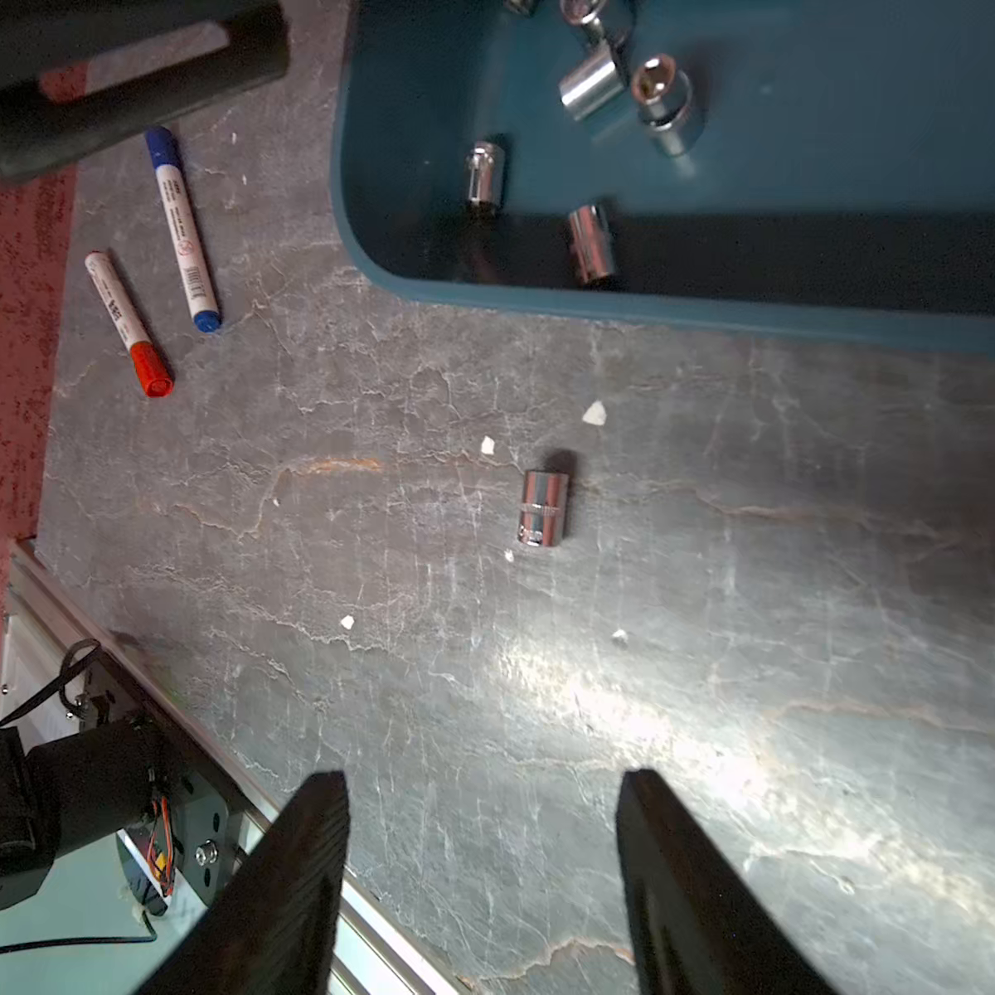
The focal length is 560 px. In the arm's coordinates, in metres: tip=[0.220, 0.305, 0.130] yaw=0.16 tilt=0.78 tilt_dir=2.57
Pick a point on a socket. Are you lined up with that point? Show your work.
Socket: pixel (541, 507)
Going straight down, the gripper lands at: (681, 659)
Gap right in the image ≈ -0.044 m
Gap up in the image ≈ 0.048 m
Image right, in the arm's axes = (cos(yaw), sin(yaw)) = (cos(0.16), sin(0.16)) = (0.987, 0.159)
Image up, in the arm's axes = (-sin(yaw), cos(yaw)) = (-0.159, 0.987)
Move = gap right · image right + gap up · image up = -0.044 · (0.987, 0.159) + 0.048 · (-0.159, 0.987) = (-0.051, 0.040) m
Target = tip + move = (0.220, 0.305) + (-0.051, 0.040) = (0.169, 0.345) m
Distance to move = √((-0.051)² + 0.040²) = 0.065 m
Lined up (within 0.02 m)? 0.065 ≥ 0.02, so no
